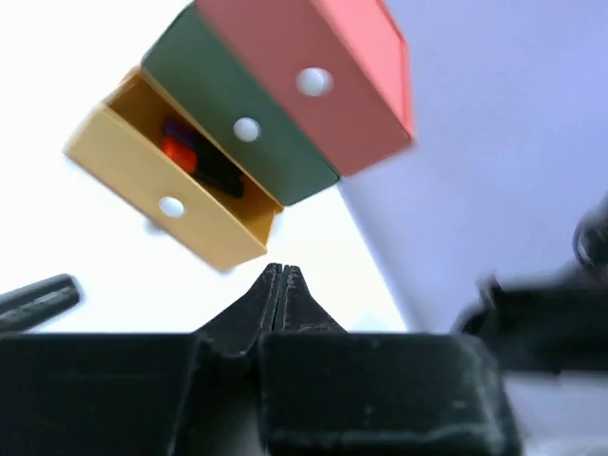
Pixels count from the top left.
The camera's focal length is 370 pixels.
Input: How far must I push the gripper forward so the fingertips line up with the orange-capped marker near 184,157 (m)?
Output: ~0.218m
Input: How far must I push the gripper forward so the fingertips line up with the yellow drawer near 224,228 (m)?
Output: ~0.144m
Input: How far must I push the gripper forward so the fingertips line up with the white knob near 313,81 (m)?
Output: ~0.189m
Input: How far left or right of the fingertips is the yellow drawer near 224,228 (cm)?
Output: 6.4cm to the left
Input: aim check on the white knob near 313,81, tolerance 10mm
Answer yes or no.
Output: no
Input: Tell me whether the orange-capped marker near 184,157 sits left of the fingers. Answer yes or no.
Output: yes
